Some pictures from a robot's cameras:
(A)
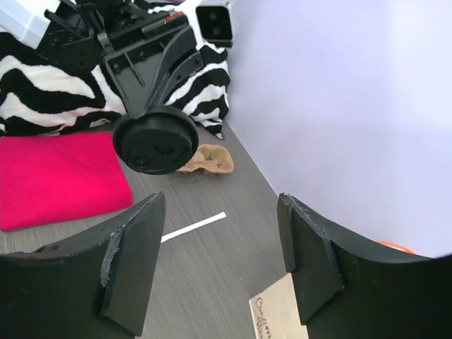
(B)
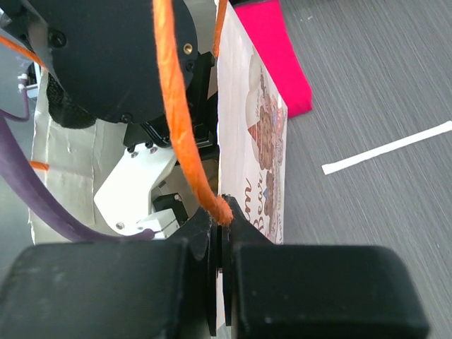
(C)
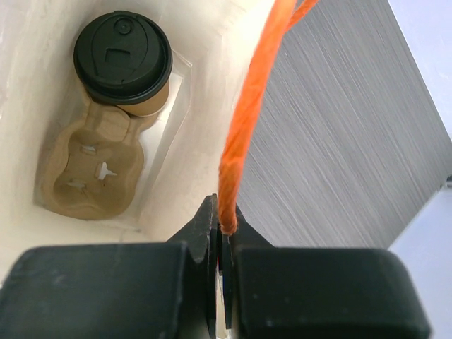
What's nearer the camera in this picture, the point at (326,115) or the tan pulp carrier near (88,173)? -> the tan pulp carrier near (88,173)
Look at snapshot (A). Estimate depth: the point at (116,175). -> 641 mm
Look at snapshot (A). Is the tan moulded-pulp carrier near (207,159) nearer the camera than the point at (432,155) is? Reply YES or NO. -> NO
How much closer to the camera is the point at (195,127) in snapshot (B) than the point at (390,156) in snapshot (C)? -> 338 mm
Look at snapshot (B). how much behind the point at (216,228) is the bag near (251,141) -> 96 mm
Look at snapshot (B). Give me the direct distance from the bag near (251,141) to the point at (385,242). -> 336 mm
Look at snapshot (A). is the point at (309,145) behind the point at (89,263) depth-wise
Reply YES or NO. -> YES
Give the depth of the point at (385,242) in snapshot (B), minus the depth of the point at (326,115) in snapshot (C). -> -70 mm
